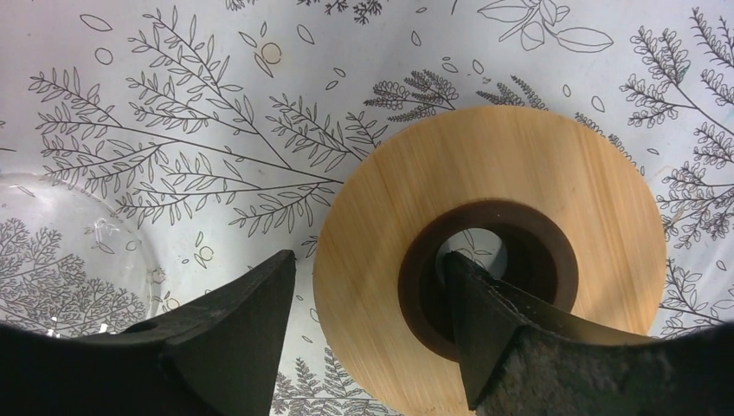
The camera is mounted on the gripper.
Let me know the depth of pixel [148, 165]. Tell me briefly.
From the viewpoint of this photo, pixel [148, 165] is 14.5 cm away.

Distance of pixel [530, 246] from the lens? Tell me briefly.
Looking through the camera, pixel [530, 246] is about 13.2 cm away.

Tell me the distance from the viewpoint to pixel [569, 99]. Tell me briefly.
From the viewpoint of this photo, pixel [569, 99] is 13.8 cm away.

